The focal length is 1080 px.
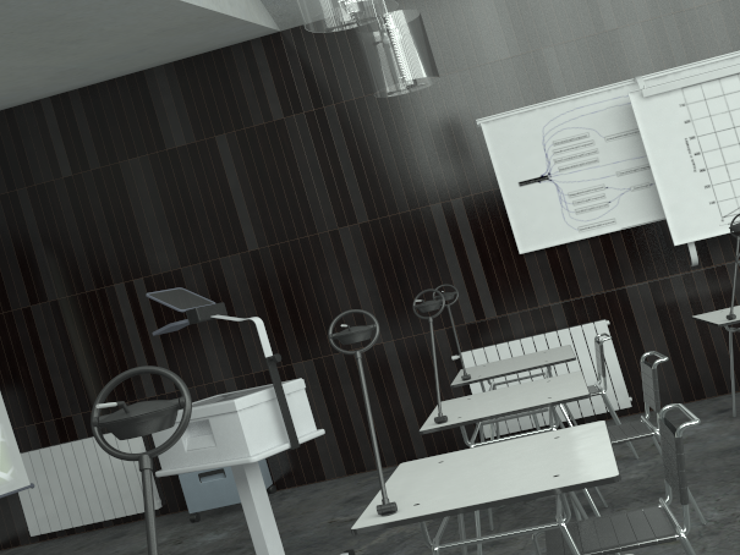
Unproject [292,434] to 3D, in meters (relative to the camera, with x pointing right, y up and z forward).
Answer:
(-0.35, -0.71, 4.90)

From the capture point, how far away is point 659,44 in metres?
7.50

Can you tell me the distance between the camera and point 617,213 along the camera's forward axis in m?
7.51

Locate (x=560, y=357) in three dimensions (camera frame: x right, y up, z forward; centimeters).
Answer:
(106, -44, 601)

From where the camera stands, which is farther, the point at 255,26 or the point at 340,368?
the point at 340,368

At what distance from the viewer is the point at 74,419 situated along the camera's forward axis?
26.9 ft

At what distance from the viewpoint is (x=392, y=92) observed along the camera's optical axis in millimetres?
5867

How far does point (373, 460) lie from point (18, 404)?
275cm

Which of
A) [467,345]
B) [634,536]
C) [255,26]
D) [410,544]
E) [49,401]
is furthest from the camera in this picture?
[49,401]

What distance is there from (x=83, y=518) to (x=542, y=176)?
423 cm

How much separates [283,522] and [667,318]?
298 cm

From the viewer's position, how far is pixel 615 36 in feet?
24.8

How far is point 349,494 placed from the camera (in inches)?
281

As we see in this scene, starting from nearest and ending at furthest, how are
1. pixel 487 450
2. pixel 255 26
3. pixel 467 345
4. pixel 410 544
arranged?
1. pixel 487 450
2. pixel 410 544
3. pixel 255 26
4. pixel 467 345

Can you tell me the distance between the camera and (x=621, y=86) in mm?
7496

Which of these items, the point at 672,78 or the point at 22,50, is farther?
the point at 672,78

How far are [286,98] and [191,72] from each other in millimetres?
753

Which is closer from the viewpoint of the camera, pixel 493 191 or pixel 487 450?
pixel 487 450

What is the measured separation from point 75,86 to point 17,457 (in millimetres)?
2704

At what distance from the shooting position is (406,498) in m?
3.03

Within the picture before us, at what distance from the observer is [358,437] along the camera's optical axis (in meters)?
7.88

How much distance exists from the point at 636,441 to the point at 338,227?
2.62 meters

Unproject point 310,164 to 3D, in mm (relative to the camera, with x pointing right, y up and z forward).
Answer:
(-435, 822, 7879)
